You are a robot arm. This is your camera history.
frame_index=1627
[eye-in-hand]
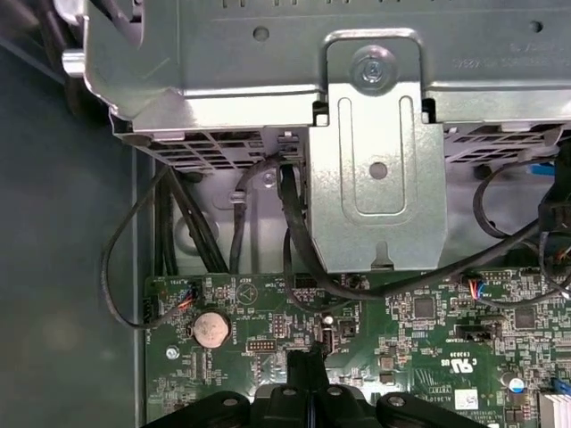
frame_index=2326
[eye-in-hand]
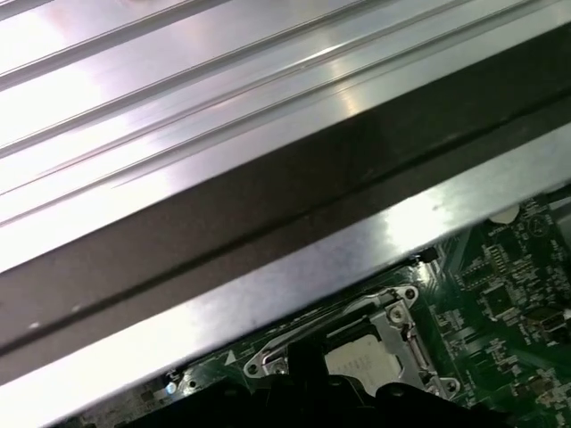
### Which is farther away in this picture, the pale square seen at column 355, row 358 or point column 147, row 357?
pale square seen at column 355, row 358

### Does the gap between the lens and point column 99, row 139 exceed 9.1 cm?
yes

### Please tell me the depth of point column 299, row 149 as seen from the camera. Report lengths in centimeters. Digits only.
4.1

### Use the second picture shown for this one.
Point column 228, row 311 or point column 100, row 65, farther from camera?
point column 100, row 65

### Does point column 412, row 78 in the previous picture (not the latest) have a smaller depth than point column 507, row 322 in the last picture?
yes

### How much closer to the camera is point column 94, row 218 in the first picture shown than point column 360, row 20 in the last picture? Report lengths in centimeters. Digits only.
5.2

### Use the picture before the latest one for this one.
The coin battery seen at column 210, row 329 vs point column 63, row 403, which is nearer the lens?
point column 63, row 403

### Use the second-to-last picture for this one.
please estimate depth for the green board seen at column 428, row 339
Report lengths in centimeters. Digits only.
20.5

